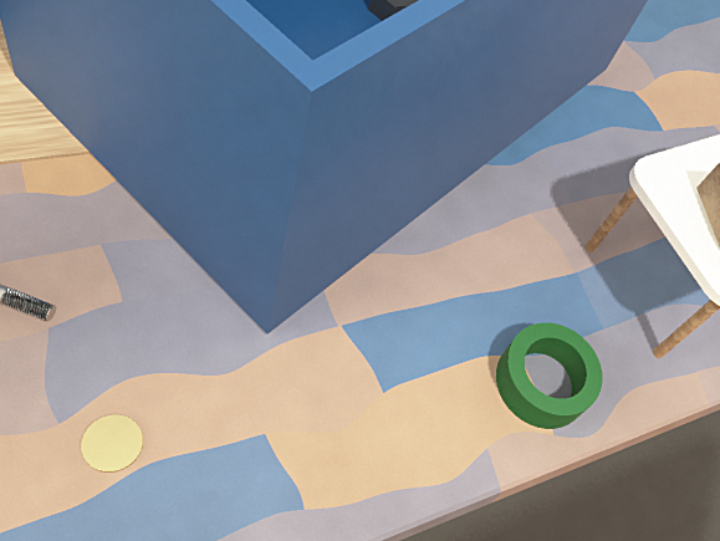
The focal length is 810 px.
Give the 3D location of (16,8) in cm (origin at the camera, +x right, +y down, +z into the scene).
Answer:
(-15.8, -12.2, 38.0)

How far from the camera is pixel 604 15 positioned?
1.405 ft

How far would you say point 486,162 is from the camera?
466 millimetres

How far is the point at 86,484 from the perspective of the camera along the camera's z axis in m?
0.344

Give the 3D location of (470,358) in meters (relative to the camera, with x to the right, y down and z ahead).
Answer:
(0.056, 0.044, 0.403)

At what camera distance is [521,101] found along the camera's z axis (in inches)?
16.82

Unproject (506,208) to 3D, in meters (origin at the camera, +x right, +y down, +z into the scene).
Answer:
(0.084, -0.036, 0.456)

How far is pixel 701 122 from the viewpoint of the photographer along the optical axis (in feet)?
1.712

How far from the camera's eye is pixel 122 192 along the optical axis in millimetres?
417

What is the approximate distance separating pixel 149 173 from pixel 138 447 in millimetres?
123

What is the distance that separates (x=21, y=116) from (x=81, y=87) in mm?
66

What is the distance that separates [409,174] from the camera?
1.228 feet

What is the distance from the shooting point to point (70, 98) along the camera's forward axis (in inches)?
15.68

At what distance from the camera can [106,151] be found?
0.404 meters
